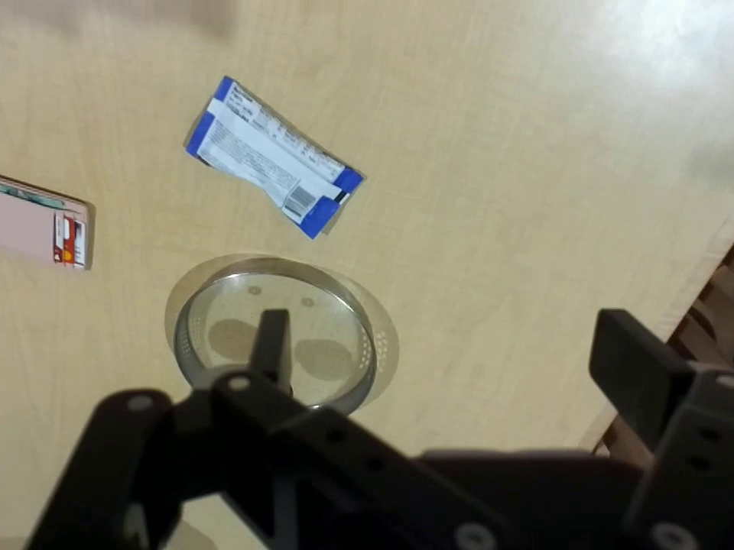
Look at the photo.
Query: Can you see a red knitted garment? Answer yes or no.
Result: no
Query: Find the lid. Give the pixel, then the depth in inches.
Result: (336, 344), 22.9in
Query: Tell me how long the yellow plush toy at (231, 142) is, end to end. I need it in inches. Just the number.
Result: yellow plush toy not found
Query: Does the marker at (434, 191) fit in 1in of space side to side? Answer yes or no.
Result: no marker in this image
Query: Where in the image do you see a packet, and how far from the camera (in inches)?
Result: (274, 156), 18.2in
